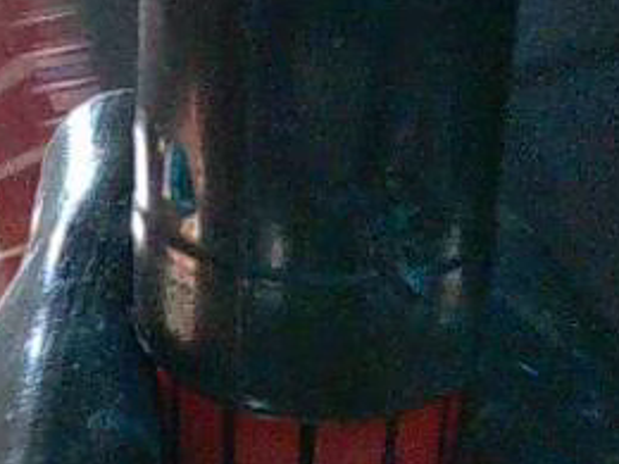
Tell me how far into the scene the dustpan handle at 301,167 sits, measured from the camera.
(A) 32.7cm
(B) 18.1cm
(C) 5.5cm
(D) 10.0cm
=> C
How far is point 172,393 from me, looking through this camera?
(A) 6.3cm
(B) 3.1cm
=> A
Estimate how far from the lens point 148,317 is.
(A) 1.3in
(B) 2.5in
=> B
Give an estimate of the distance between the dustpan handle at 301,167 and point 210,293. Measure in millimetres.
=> 10mm
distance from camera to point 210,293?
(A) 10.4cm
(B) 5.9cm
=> B
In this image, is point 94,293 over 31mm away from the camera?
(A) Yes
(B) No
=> A
